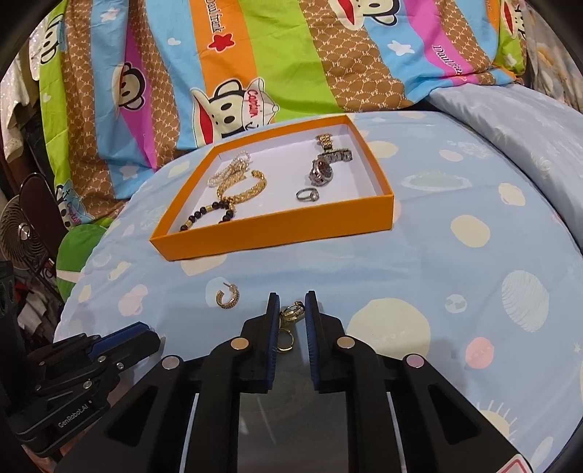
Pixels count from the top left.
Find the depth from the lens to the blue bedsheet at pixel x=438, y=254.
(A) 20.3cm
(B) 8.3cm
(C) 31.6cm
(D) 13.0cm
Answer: (D) 13.0cm
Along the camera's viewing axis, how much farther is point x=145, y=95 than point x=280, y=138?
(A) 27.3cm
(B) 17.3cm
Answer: (B) 17.3cm
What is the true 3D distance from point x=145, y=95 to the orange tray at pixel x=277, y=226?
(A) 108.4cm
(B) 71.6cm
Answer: (B) 71.6cm
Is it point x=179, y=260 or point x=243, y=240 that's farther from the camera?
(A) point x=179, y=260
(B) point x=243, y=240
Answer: (A) point x=179, y=260
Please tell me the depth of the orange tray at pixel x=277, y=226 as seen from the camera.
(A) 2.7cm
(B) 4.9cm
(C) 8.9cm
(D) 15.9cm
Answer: (D) 15.9cm
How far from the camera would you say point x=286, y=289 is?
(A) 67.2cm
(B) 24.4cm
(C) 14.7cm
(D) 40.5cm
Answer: (C) 14.7cm
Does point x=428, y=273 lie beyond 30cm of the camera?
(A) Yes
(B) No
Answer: (B) No
